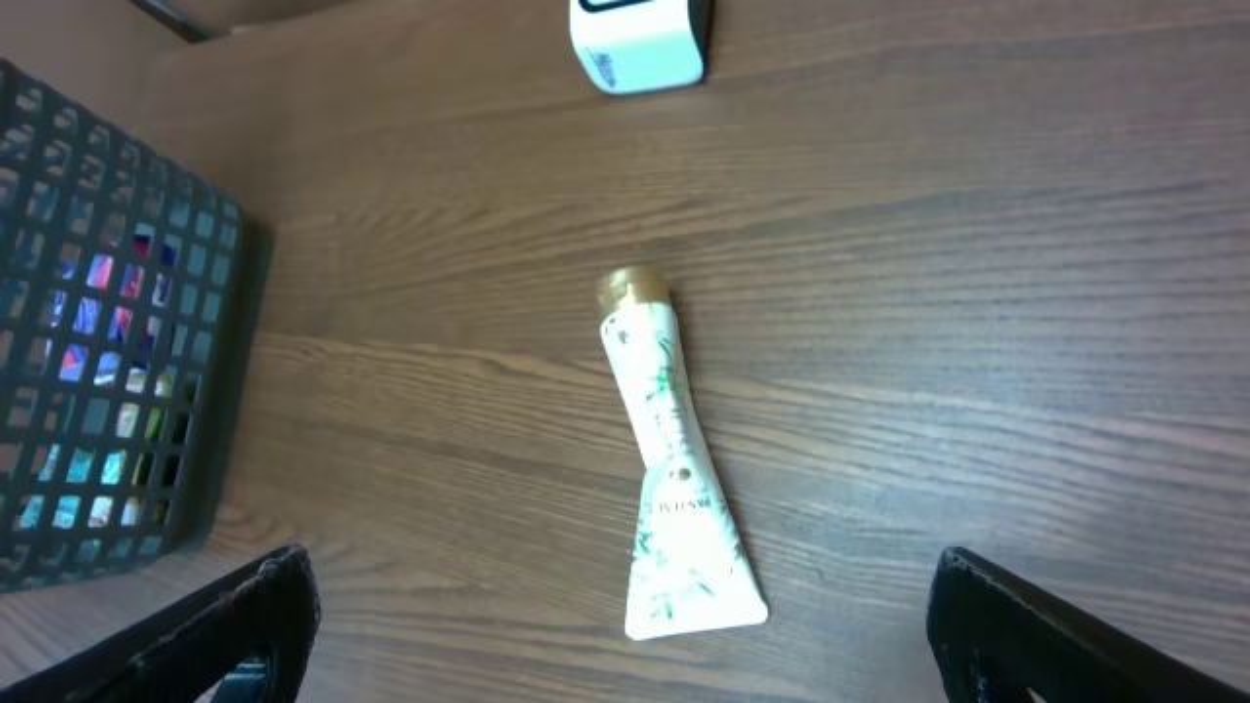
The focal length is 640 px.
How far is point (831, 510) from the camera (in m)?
0.348
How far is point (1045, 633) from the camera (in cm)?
6.9
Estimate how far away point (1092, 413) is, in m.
0.307
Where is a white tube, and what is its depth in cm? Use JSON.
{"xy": [692, 582], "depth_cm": 34.3}
